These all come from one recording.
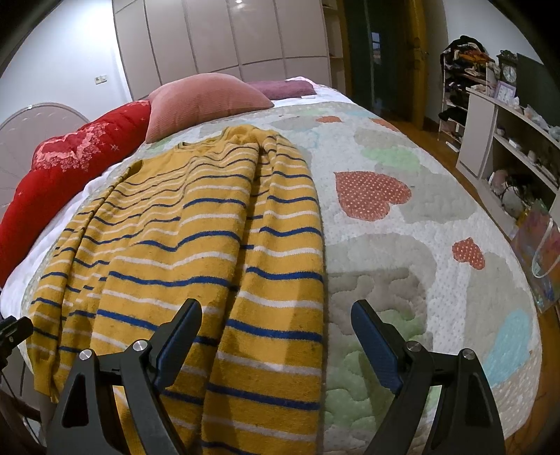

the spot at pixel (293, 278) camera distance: 14.9 cm
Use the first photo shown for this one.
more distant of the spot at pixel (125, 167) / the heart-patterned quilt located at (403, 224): The spot at pixel (125, 167)
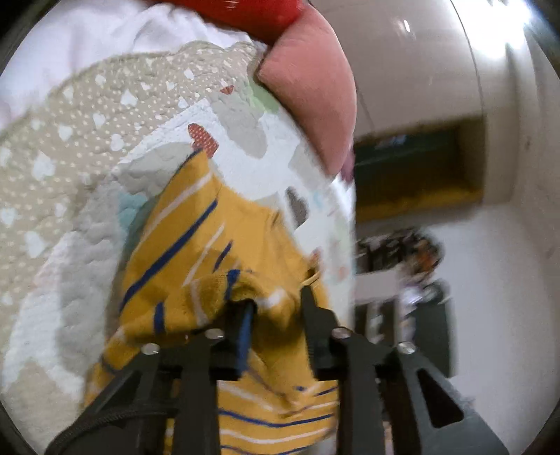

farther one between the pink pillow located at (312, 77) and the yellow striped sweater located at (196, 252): The pink pillow
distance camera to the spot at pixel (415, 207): 223.9 cm
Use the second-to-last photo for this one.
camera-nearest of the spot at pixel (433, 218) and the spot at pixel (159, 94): The spot at pixel (433, 218)
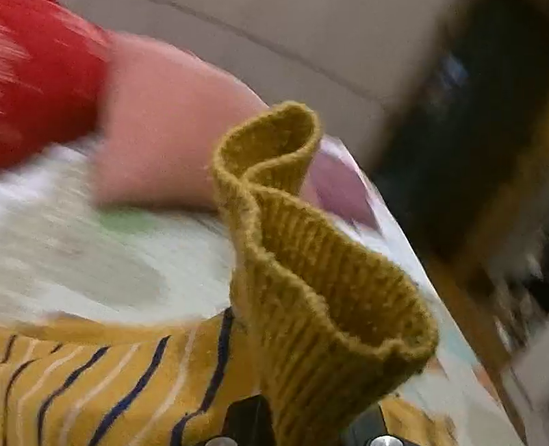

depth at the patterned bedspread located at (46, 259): 40.8 cm
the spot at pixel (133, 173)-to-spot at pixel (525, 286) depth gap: 153.8 cm
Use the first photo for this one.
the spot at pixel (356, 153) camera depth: 29.4 cm
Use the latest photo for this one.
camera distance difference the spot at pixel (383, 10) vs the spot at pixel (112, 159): 137.9 cm
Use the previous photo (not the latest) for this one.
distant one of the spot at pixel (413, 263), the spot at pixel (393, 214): The spot at pixel (393, 214)
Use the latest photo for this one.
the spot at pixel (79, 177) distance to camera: 56.8 cm
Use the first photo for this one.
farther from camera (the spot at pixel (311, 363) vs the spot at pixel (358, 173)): The spot at pixel (358, 173)
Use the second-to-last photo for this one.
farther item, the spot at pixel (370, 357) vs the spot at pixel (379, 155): The spot at pixel (379, 155)
